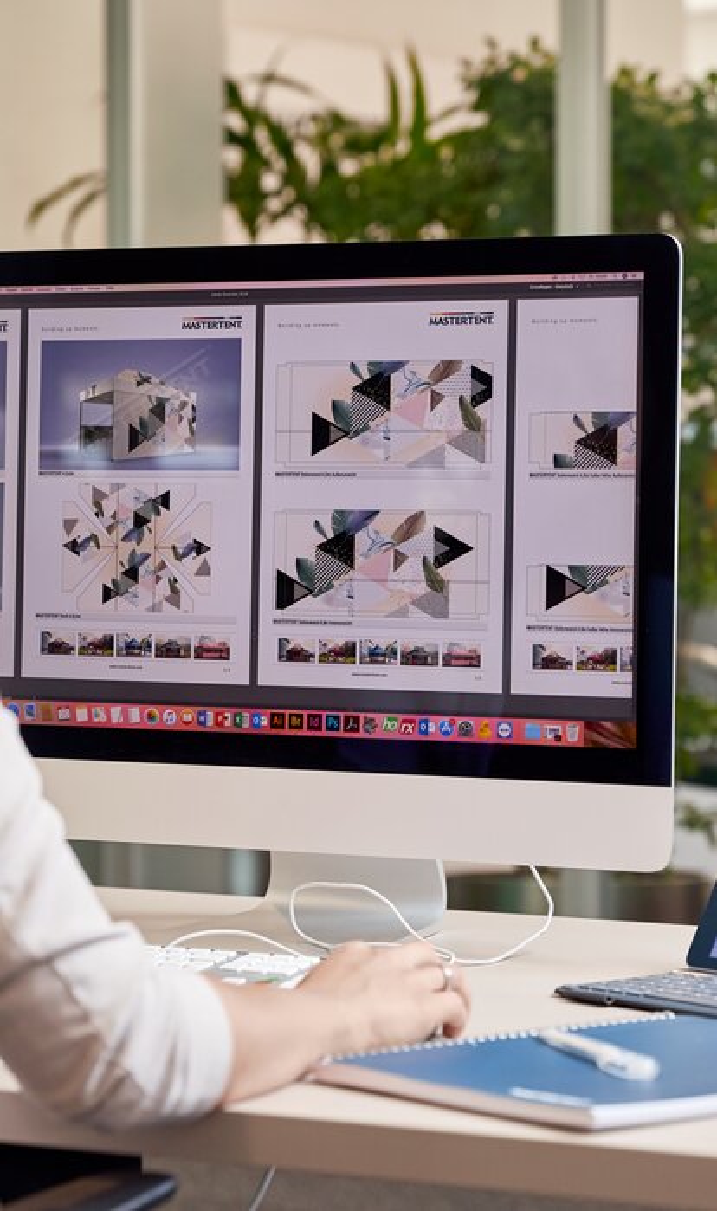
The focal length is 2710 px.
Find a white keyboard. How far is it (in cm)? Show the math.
Location: (236, 964)
Endpoints: (148, 951), (309, 971)
Apparent size = sqrt((309 - 148)^2 + (971 - 951)^2) = 162 px
Actual size: about 10.2 cm
Depth = focal length * actual size / apparent size = 2710 * 10.2 / 162 = 170.6 cm
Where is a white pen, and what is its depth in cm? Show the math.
Location: (603, 1054)
Endpoints: (539, 1033), (658, 1075)
Apparent size = sqrt((658 - 539)^2 + (1075 - 1033)^2) = 126 px
Actual size: about 6.8 cm
Depth = focal length * actual size / apparent size = 2710 * 6.8 / 126 = 146.3 cm
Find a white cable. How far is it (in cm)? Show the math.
Location: (388, 905)
Endpoints: (167, 943), (551, 922)
Apparent size = sqrt((551 - 167)^2 + (943 - 922)^2) = 385 px
Actual size: about 25.6 cm
Depth = focal length * actual size / apparent size = 2710 * 25.6 / 385 = 180.2 cm
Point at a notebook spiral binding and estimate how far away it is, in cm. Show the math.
Location: (508, 1035)
Endpoints: (331, 1059), (674, 1014)
Apparent size = sqrt((674 - 331)^2 + (1059 - 1014)^2) = 346 px
Actual size: about 19.3 cm
Depth = focal length * actual size / apparent size = 2710 * 19.3 / 346 = 151.2 cm
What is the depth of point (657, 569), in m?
1.773
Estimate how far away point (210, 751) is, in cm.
185.1
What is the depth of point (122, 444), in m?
1.878
